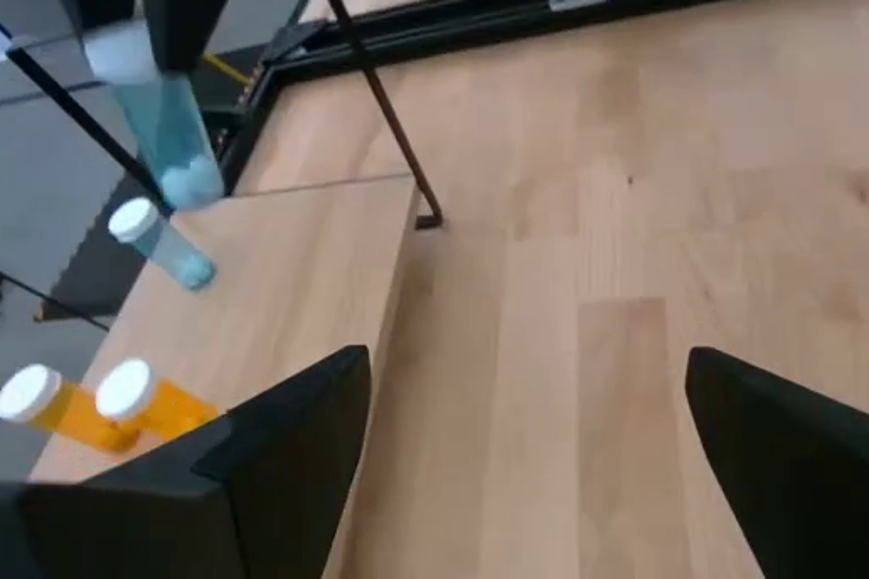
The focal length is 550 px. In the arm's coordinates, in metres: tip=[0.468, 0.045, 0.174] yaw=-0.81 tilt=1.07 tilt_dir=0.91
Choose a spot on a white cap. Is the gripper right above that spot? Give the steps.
White cap: at (29, 391)
Where the gripper would land: (603, 570)
Error right in the picture ≈ -0.240 m
Error up in the picture ≈ 0.063 m
Picture right, in the arm's axes = (cos(yaw), sin(yaw)) = (cos(-0.81), sin(-0.81)) = (0.689, -0.724)
Picture up, in the arm's axes = (-sin(yaw), cos(yaw)) = (0.724, 0.689)
Move = error right × picture right + error up × picture up = -0.240 × (0.689, -0.724) + 0.063 × (0.724, 0.689) = (-0.120, 0.217) m
Target = tip + move = (0.468, 0.045) + (-0.120, 0.217) = (0.348, 0.262) m
Length of the move = √((-0.120)² + 0.217²) = 0.248 m
Lined up (within 0.02 m)? 0.248 ≥ 0.02, so no
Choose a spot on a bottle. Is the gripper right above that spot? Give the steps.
Bottle: at (138, 226)
Where the gripper would land: (603, 570)
Error right in the picture ≈ -0.223 m
Error up in the picture ≈ 0.161 m
Picture right, in the arm's axes = (cos(yaw), sin(yaw)) = (cos(-0.81), sin(-0.81)) = (0.689, -0.724)
Picture up, in the arm's axes = (-sin(yaw), cos(yaw)) = (0.724, 0.689)
Move = error right × picture right + error up × picture up = -0.223 × (0.689, -0.724) + 0.161 × (0.724, 0.689) = (-0.037, 0.272) m
Target = tip + move = (0.468, 0.045) + (-0.037, 0.272) = (0.431, 0.317) m
Length of the move = √((-0.037)² + 0.272²) = 0.275 m
Lined up (within 0.02 m)? 0.275 ≥ 0.02, so no
